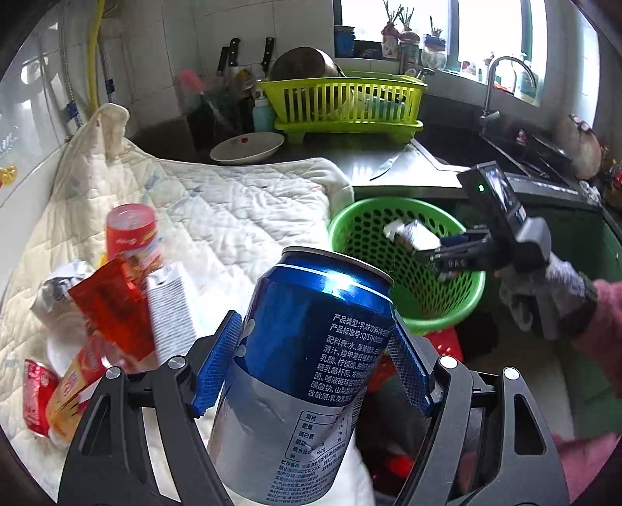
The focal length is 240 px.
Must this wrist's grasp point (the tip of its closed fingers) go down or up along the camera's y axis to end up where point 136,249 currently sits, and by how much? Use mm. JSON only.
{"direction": "up", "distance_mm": 37}

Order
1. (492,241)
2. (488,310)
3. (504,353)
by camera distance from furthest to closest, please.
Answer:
(488,310), (504,353), (492,241)

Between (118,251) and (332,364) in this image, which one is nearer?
(332,364)

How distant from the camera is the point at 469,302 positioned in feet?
0.922

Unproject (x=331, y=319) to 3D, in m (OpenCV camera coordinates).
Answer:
(0.006, 0.022, 0.074)

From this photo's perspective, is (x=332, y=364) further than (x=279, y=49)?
No

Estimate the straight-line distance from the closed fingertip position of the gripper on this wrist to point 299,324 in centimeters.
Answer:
5.7

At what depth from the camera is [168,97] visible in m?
0.493

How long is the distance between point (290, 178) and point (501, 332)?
38.18 inches

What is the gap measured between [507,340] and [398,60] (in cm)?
117.0

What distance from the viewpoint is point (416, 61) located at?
0.639 m

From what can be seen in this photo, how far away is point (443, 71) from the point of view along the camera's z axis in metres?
0.639

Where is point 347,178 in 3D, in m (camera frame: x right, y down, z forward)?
(0.061, -0.131, 0.415)

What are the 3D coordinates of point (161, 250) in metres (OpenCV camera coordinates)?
(-0.234, -0.003, 0.317)

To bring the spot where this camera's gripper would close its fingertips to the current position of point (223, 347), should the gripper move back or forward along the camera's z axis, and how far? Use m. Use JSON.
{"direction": "back", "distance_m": 0.044}

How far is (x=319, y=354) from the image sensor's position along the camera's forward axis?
72 mm

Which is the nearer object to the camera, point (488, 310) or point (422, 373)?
point (422, 373)

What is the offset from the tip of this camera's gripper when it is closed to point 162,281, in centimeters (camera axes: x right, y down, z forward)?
(-14.3, -0.7, 6.5)

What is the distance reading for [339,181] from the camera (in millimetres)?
409

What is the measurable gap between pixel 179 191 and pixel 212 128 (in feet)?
1.133

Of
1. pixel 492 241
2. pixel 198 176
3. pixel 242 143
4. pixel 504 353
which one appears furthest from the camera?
pixel 504 353

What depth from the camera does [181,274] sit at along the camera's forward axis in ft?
0.663

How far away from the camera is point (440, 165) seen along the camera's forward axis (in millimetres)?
491

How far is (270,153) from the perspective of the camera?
499mm

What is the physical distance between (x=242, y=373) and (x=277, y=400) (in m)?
0.018

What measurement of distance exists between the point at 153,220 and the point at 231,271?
119 millimetres

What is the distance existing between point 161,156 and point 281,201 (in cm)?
52.7
